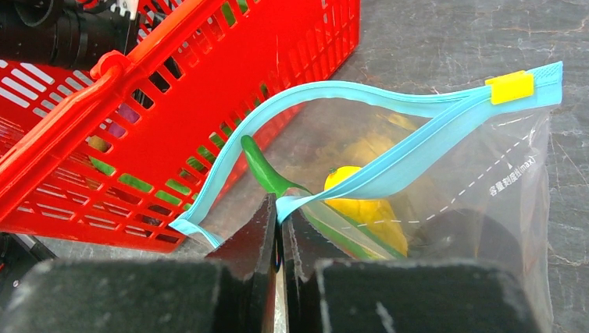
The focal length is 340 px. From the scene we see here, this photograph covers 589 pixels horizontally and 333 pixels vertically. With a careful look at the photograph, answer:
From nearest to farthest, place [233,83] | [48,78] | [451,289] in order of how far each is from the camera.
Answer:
[451,289] < [233,83] < [48,78]

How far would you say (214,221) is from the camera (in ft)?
1.31

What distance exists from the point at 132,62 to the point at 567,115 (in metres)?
0.41

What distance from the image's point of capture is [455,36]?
43.8 cm

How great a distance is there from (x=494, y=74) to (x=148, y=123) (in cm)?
38.1

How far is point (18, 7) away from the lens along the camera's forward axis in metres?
0.25

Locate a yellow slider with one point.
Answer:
[510, 88]

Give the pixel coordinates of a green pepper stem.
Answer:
(265, 172)

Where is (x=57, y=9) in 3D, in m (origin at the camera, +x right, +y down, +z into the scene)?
(-0.189, -0.125, 0.258)

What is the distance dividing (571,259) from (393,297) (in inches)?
14.22

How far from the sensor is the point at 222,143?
0.34m

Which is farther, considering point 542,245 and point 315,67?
point 315,67

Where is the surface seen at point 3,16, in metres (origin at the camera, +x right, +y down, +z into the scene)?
(-0.223, -0.115, 0.247)

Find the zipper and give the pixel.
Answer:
(328, 90)

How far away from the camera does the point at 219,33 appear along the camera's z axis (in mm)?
301

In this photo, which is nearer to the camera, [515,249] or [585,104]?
[515,249]

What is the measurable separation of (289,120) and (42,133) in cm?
29.2

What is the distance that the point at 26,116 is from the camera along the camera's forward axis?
0.42 m

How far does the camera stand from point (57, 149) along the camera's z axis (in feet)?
0.68

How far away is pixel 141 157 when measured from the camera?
0.880 ft
